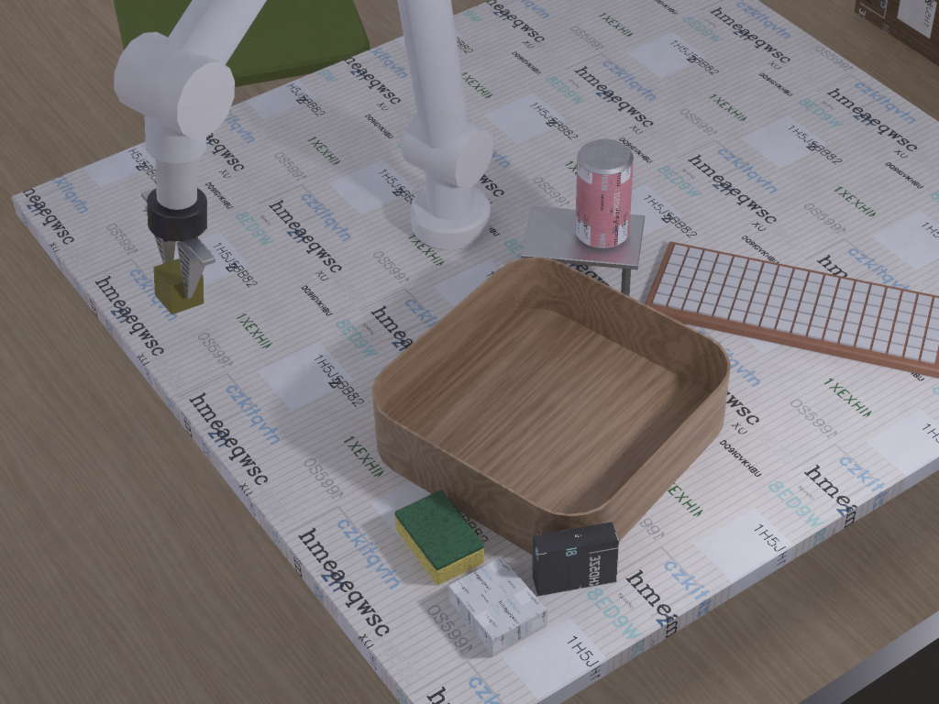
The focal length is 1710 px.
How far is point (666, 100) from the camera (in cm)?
239.1
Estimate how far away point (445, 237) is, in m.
2.16
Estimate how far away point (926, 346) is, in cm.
201.0
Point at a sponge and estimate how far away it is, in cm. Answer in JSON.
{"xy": [439, 537], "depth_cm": 180.7}
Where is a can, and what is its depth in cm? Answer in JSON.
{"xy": [603, 193], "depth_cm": 199.9}
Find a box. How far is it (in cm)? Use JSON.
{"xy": [574, 558], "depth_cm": 175.5}
